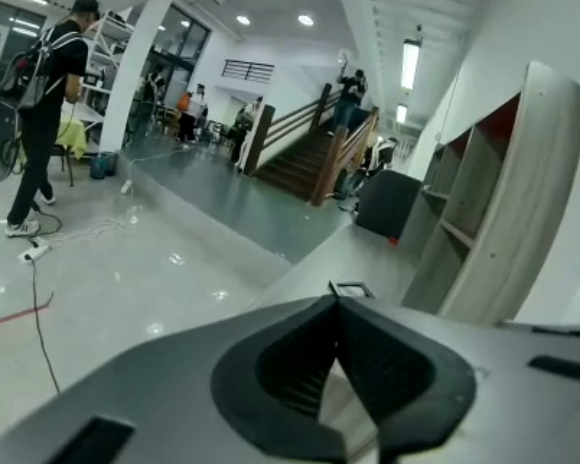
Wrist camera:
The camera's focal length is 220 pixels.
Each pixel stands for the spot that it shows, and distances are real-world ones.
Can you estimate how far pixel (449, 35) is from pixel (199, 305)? Roughly 3.40 metres.
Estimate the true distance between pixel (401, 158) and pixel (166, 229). Roughly 3.95 metres.
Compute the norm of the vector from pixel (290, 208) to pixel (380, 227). Roughly 1.64 metres.
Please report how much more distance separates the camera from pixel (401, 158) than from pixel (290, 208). Roughly 0.85 metres.
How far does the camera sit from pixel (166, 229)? Roughly 1.99 metres.
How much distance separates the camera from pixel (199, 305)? Roughly 1.38 metres.
